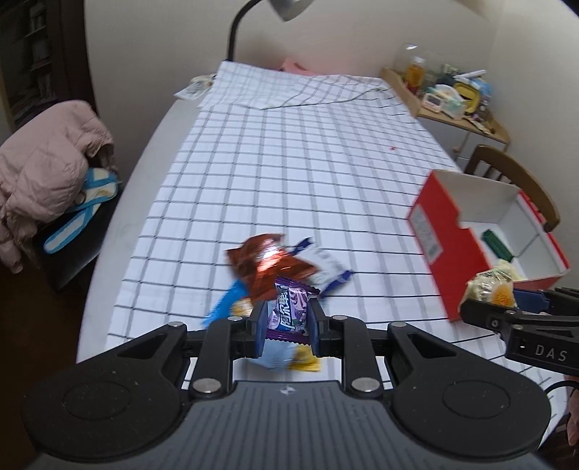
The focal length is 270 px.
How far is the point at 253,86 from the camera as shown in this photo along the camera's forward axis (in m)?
0.76

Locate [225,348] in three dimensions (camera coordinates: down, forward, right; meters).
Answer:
(0.034, 0.078, -0.019)

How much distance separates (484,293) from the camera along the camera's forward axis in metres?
0.16

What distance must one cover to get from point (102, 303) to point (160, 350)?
289 millimetres

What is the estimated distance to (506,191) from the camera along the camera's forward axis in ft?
1.36

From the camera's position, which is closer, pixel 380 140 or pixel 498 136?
pixel 380 140

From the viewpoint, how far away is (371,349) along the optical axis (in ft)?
0.25

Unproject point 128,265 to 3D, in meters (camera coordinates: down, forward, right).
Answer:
(0.034, 0.323, -0.216)

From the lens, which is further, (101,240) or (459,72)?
(459,72)

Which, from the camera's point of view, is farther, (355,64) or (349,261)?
(355,64)

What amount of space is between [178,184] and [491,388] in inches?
18.98

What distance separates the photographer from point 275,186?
1.520 feet

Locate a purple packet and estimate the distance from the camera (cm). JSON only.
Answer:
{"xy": [288, 311], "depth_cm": 15.4}

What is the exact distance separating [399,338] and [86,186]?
3.474 feet

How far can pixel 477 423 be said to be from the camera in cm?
3.6

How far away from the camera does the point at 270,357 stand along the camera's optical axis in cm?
22.3

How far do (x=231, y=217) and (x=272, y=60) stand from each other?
0.86 m

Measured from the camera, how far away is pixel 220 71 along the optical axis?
0.74m
